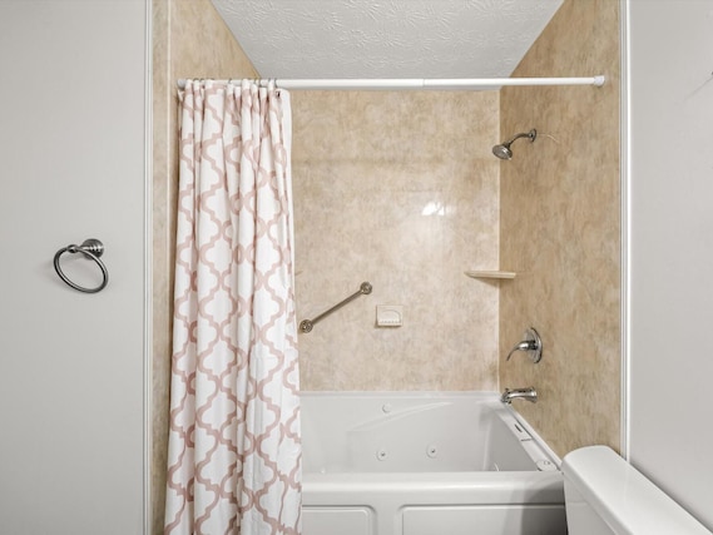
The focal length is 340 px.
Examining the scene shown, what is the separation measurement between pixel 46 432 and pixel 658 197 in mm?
1718

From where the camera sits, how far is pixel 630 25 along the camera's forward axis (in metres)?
0.86

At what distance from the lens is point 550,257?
129 cm

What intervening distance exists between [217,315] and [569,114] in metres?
1.35

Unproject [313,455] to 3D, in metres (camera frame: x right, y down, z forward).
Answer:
(-0.22, 0.99, 1.79)

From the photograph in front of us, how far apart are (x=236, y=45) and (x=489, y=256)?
1.61m

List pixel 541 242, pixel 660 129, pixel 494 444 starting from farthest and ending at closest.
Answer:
pixel 494 444, pixel 541 242, pixel 660 129

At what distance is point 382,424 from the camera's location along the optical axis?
1815mm

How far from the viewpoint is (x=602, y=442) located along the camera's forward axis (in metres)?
0.97

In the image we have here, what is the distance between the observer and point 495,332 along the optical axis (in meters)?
1.86

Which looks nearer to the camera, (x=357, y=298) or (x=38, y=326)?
(x=38, y=326)

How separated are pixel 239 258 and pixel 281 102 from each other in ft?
1.64

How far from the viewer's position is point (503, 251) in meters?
1.81

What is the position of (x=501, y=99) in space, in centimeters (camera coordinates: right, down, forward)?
(80, -92, 181)

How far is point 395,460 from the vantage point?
178 centimetres

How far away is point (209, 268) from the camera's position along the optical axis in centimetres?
101

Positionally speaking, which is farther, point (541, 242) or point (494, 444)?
point (494, 444)

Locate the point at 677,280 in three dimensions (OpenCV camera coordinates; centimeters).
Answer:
(72, 3, 72)

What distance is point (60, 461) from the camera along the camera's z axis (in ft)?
3.22

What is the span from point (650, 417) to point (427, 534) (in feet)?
2.37

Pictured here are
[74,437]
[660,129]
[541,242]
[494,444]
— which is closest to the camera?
[660,129]

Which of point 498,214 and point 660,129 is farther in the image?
point 498,214

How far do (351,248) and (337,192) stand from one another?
0.32 metres
